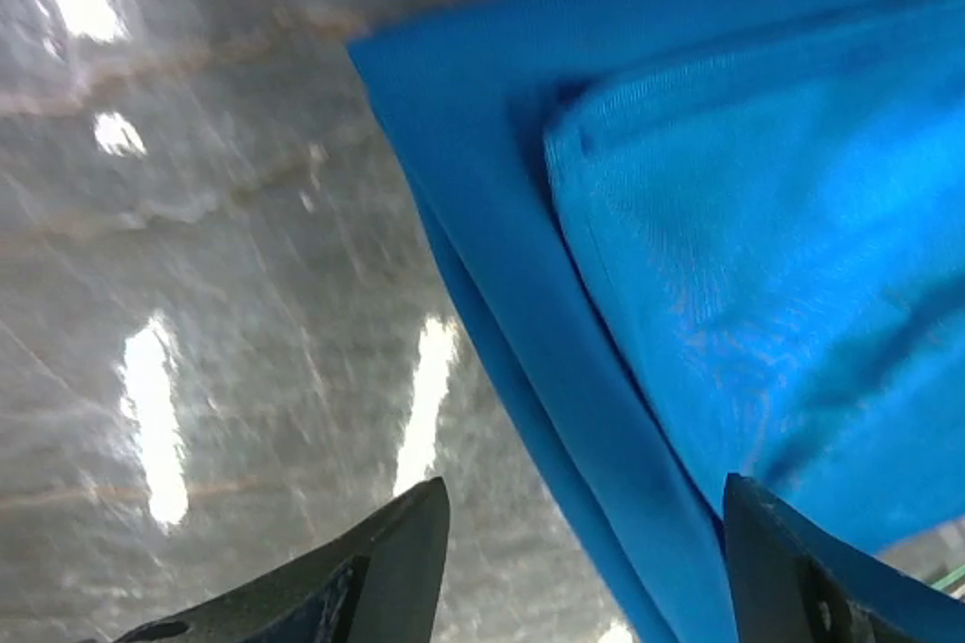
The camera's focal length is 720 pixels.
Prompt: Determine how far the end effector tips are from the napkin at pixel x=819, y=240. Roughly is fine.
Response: about 8 cm

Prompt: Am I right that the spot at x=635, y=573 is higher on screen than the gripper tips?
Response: no

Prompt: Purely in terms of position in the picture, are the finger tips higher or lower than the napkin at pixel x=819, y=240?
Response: lower

